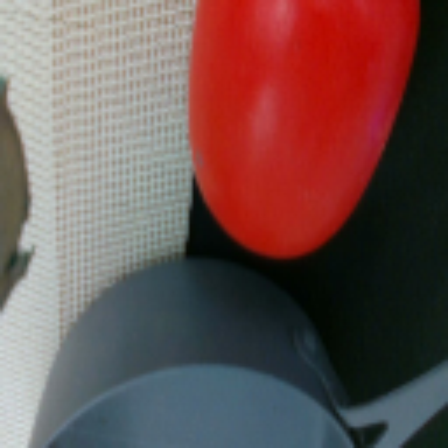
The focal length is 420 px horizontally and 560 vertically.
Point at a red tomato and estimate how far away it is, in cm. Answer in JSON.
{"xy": [295, 106], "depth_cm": 8.2}
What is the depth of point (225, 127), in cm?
8.8
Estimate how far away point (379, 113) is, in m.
0.09
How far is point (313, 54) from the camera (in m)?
0.08
